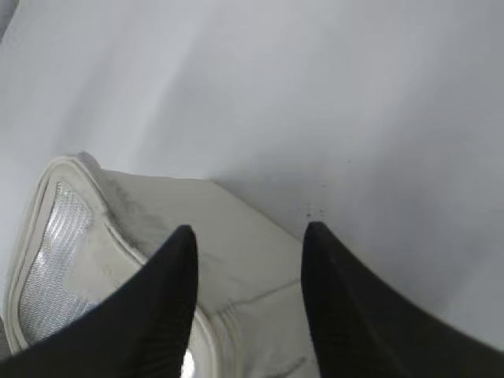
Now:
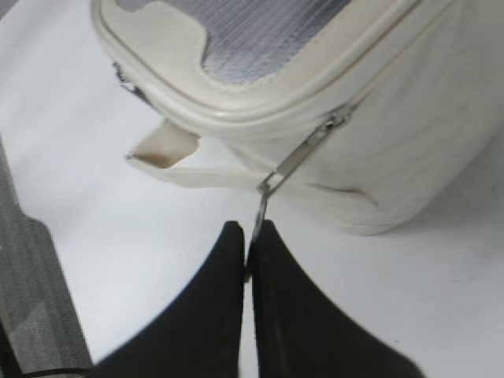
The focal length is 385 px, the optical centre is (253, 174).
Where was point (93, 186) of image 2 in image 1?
out of view
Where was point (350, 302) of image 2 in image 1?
out of view
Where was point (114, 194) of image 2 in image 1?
out of view
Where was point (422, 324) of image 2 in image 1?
out of view
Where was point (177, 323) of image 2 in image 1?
on the gripper
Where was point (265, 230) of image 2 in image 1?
on the gripper
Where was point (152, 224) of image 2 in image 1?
out of view
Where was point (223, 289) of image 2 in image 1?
on the gripper
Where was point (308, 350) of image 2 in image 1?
on the gripper
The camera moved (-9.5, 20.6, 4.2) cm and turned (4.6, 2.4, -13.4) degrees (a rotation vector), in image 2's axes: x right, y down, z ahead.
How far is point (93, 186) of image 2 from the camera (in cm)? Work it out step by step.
Same point in image 1: out of view, so can't triangulate
Depth by eye ≈ 34.2 cm
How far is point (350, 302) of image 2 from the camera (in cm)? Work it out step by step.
Same point in image 1: out of view, so can't triangulate
Depth by eye ≈ 20.8 cm
